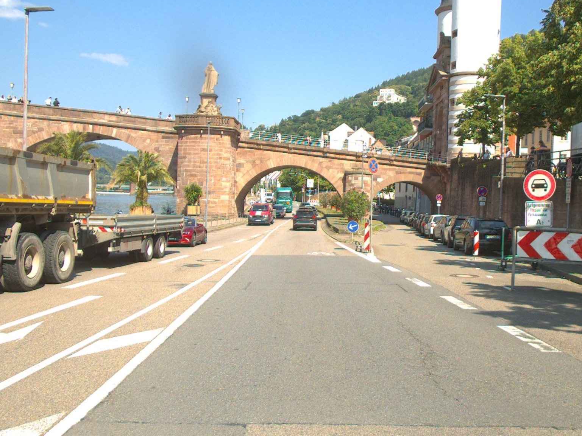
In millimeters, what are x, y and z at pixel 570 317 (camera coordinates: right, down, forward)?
(4219, 1432, 9082)

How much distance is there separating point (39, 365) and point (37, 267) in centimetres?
642

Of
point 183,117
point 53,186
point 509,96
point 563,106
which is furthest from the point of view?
point 183,117

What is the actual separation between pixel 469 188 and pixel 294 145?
25806mm

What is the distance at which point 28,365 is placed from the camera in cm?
617

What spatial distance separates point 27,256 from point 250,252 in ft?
37.1

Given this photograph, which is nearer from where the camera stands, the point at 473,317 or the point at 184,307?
the point at 473,317

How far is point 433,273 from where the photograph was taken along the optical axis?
15511mm

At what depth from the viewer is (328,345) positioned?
7033 millimetres

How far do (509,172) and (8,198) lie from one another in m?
27.9

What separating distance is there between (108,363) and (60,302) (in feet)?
15.7

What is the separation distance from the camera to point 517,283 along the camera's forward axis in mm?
13545

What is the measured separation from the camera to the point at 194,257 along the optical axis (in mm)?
20434

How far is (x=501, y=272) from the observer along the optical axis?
1601 cm

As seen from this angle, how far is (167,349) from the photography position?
683cm

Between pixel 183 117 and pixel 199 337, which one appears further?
pixel 183 117

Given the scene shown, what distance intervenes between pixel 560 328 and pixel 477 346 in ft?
6.57

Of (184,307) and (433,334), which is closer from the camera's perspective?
(433,334)

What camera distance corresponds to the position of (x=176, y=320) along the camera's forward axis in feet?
28.3

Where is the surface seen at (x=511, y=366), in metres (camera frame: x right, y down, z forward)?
(2.22, 1.43, 6.09)

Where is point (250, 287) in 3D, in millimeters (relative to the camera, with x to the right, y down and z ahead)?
(-802, 1327, 12218)

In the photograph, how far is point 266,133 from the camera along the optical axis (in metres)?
65.1

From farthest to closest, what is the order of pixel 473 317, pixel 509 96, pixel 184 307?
1. pixel 509 96
2. pixel 184 307
3. pixel 473 317
